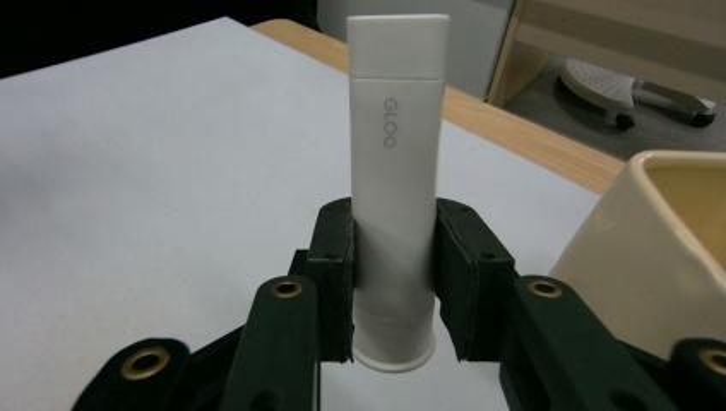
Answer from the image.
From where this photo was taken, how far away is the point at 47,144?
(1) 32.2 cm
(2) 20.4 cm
1
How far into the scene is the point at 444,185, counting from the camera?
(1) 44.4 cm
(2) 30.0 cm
2
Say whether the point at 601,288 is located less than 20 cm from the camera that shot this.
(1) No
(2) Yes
2
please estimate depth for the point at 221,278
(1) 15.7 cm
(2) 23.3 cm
2
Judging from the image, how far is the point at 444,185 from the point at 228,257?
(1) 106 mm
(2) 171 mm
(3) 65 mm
2
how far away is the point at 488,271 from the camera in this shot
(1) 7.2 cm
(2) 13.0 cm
1
